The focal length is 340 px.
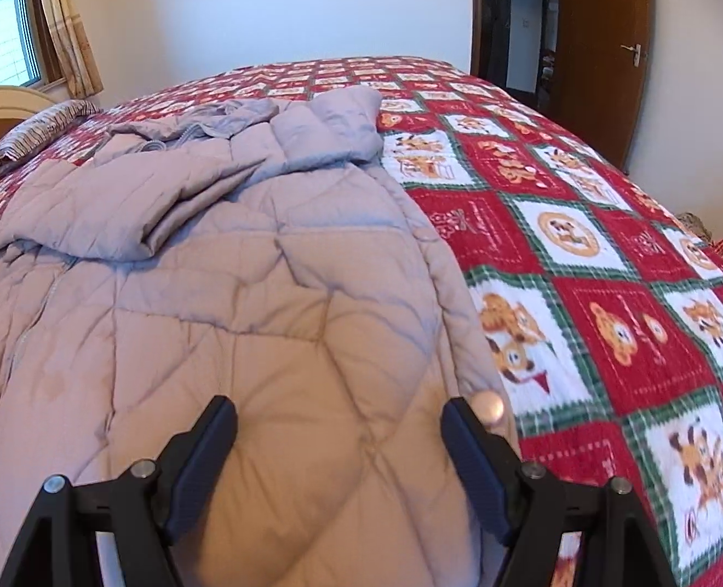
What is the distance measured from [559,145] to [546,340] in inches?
13.89

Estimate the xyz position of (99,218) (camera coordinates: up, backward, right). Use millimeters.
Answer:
(56, -177, -181)

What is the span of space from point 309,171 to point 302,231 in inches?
3.03

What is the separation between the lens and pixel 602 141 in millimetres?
1618

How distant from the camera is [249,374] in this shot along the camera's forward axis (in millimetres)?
122

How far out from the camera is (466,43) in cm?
171.3

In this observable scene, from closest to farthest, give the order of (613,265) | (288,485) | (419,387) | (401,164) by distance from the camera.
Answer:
(288,485) < (419,387) < (613,265) < (401,164)

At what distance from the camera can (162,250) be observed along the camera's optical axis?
0.18 m

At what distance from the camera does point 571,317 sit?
167mm

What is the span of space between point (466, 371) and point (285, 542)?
8.9 centimetres

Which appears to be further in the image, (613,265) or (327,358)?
(613,265)

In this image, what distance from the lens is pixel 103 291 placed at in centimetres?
15.6

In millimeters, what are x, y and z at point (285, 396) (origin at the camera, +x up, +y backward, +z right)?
(-37, -115, -27)

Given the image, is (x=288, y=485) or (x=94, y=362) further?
(x=94, y=362)

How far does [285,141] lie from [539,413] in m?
0.26

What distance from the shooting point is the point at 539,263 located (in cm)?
19.9

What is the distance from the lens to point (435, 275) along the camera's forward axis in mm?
156

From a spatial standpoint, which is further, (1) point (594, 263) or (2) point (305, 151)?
(2) point (305, 151)

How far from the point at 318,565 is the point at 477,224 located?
222mm

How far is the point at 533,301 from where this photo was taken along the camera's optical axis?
0.18m

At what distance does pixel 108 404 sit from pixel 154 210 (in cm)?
12.3

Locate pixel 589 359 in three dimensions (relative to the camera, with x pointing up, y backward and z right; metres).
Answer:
(-0.033, -0.147, 0.123)

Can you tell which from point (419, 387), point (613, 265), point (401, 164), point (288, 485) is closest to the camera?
point (288, 485)
